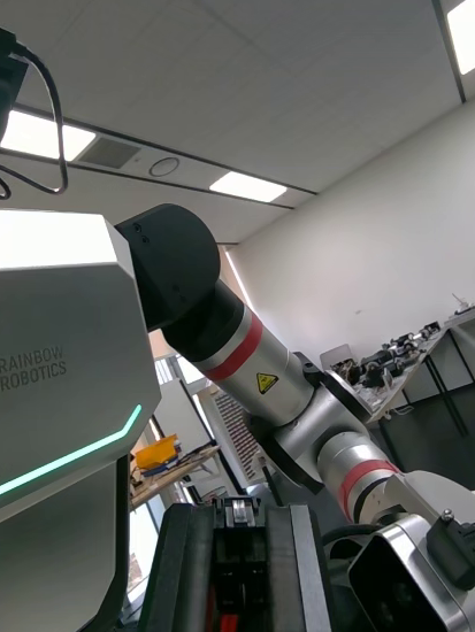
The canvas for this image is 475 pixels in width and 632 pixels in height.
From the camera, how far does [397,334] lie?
4775mm

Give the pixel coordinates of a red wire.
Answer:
[225,626]

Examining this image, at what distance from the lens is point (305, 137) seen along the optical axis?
3598mm

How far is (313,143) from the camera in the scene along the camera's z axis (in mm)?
3766

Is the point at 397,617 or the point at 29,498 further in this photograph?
the point at 29,498

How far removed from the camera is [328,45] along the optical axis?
8.465 feet

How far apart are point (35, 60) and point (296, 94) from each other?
3.032 meters

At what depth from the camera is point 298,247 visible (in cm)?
528.3

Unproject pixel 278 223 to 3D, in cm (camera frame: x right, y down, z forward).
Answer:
(49.7, -111.4, 538.7)

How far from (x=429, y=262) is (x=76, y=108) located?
11.970 feet

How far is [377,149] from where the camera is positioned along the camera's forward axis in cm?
451.7

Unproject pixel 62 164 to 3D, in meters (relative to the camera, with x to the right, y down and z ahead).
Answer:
(-0.145, -0.126, 0.371)

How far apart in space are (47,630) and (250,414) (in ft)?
0.957

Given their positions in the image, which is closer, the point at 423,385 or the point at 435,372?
the point at 435,372

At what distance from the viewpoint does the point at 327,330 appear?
5161 millimetres

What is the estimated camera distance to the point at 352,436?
1.567ft

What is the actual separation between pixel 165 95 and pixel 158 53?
0.330m

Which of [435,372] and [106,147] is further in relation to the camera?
[435,372]
